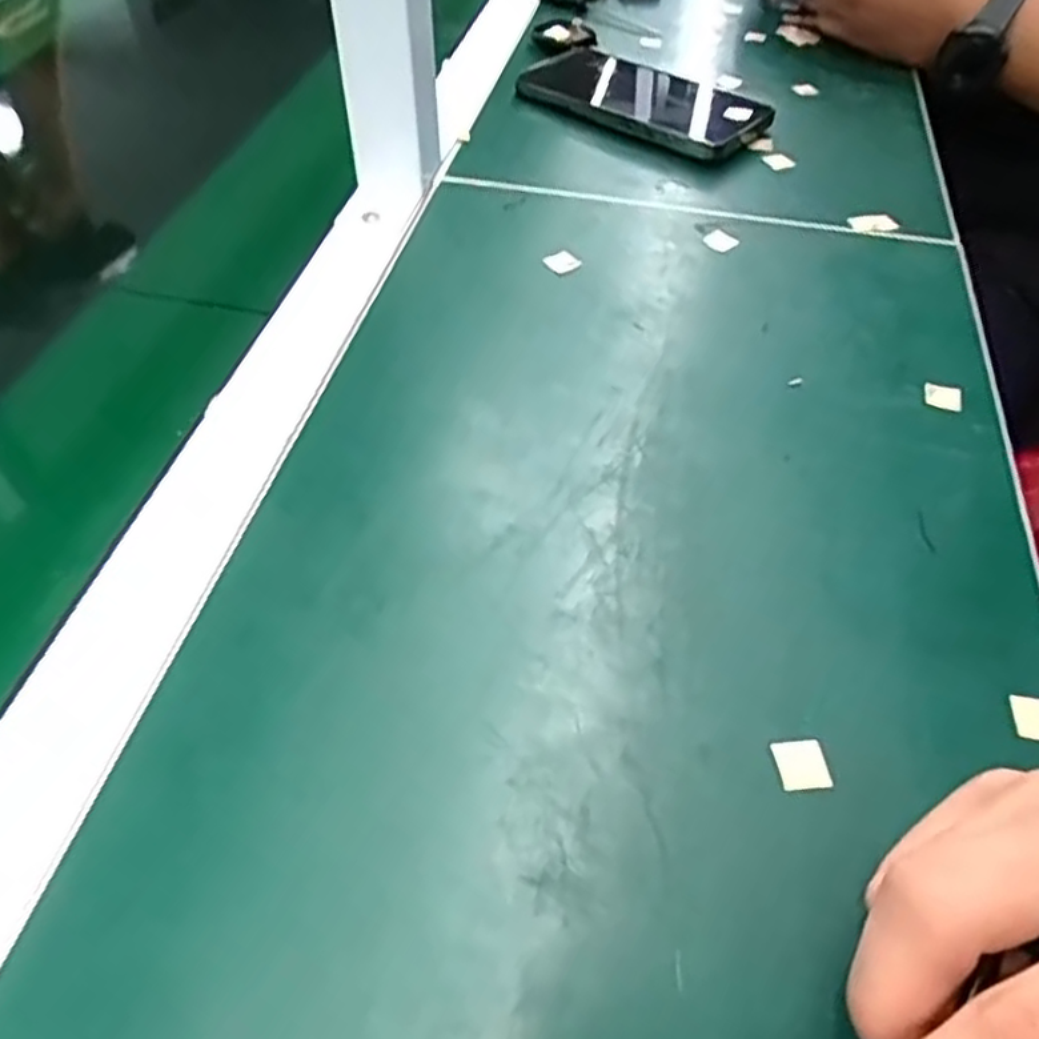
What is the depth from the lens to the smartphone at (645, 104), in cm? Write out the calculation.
Edge pixels: (529, 67), (757, 139)
Real size across the view ≈ 16.2 cm
Size in pixels = sqrt((757 - 529)^2 + (139 - 67)^2) = 239 px
Focal length ≈ 830 px
Depth = focal length * real size / size in pixels = 830 * 16.2 / 239 = 56.3 cm
